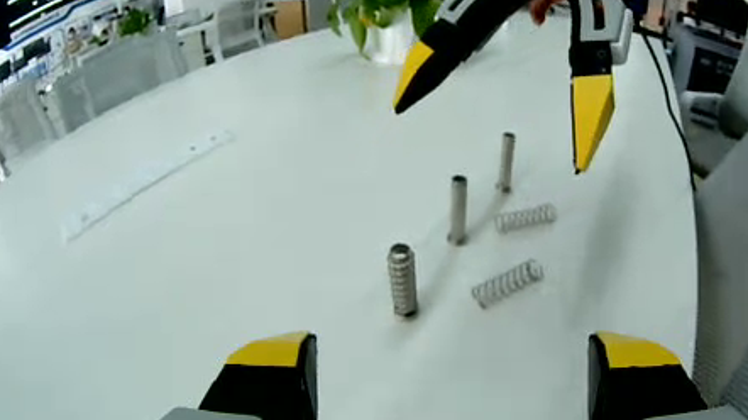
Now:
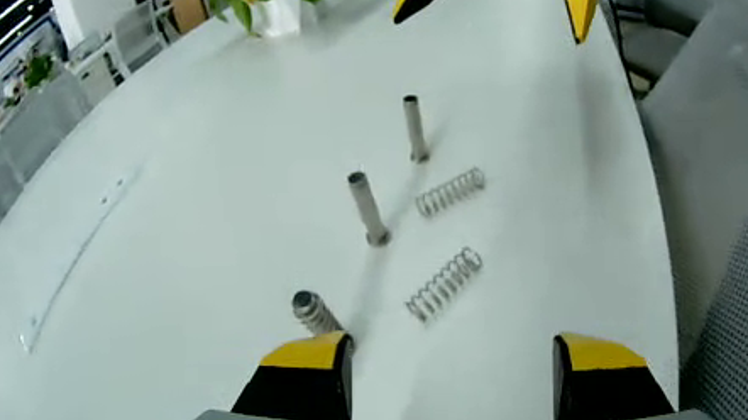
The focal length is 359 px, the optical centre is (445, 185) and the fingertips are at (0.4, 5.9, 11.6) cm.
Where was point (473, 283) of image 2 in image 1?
[532, 290]
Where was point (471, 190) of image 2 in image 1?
[542, 221]
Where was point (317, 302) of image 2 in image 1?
[411, 256]
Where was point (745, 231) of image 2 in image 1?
out of view
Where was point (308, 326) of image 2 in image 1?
[394, 273]
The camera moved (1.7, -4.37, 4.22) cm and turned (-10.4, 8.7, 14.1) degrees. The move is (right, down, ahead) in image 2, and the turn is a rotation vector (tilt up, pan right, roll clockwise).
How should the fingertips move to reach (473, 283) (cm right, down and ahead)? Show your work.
Same point in image 1: (532, 290)
Lens distortion: small
With the camera's turn undone = (532, 290) rotated by (10.4, -8.7, -14.1) degrees = (488, 205)
Shift in y = 205 - 283 = -78 px
Pixels from centre = 205 - 185 = 20 px
Depth = (focal length * move down - pixels from centre * move ahead) / shift = (359 * (-4.37) - 20 * 4.22) / (-78) = (-1568.83 - 84.4) / (-78) = -1653.23 / (-78) = 21.2 cm
Right of the camera ≈ 1.7 cm
Down from the camera ≈ 6.0 cm
From the fingertips = (right, down, depth) - fingertips = (1.7, 6.0, 21.2) - (0.4, 5.9, 11.6) = (1.3, 0.1, 9.6) cm
Between the fingers? no
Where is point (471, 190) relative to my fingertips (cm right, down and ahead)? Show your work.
Same point in image 1: (542, 221)
Lens distortion: small
With the camera's turn undone = (542, 221) rotated by (10.4, -8.7, -14.1) degrees = (484, 139)
Shift in y = 139 - 190 = -51 px
Pixels from centre = 139 - 185 = -46 px
Depth = (focal length * move down - pixels from centre * move ahead) / shift = (359 * (-4.37) - (-46) * 4.22) / (-51) = (-1568.83 - (-194.12)) / (-51) = -1374.71 / (-51) = 27.0 cm
Right of the camera = (x - centre x) * depth / focal length = (471 - 445) * 27.0 / 359 = 2.0 cm
Down from the camera = (y - centre y) * depth / focal length = (190 - 185) * 27.0 / 359 = 0.4 cm
From the fingertips = (right, down, depth) - fingertips = (2.0, 0.4, 27.0) - (0.4, 5.9, 11.6) = (1.6, -5.5, 15.4) cm
Between the fingers? no
